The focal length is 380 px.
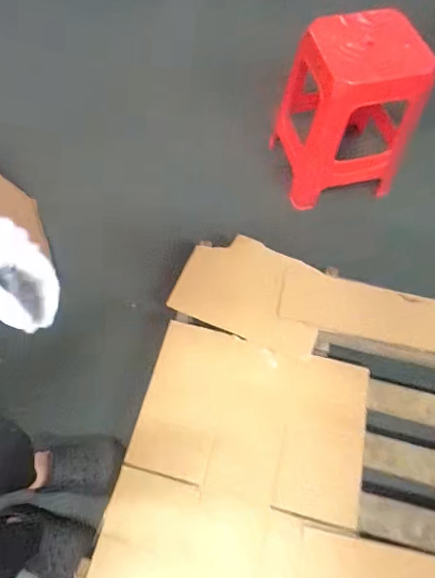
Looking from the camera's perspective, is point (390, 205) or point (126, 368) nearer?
point (126, 368)

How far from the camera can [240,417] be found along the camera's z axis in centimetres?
100.2

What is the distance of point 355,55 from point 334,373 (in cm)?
94.7

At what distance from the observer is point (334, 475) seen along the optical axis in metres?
0.91

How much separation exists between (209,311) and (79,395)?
0.47 meters

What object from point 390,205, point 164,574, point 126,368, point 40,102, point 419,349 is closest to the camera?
point 164,574

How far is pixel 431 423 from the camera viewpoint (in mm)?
1004

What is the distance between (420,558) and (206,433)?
0.54 meters

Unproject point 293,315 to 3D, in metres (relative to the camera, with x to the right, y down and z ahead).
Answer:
(0.215, 0.075, 1.089)

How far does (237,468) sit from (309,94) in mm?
1237

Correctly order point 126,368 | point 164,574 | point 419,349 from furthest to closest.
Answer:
point 126,368 → point 419,349 → point 164,574

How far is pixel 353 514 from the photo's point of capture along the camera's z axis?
2.923 feet

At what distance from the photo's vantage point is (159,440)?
974mm

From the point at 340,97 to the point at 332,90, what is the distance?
0.03 metres

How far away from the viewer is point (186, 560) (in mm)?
930

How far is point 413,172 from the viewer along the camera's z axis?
1.43m

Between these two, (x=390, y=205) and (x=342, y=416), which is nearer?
(x=342, y=416)

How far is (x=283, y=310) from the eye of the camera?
109.1 centimetres

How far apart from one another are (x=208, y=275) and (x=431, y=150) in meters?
0.95

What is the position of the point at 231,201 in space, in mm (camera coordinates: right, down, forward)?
(60, -380, 1651)

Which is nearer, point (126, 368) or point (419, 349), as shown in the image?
point (419, 349)

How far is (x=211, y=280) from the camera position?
3.799 feet

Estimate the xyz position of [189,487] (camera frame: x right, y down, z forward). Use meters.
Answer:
(-0.067, 0.471, 0.929)
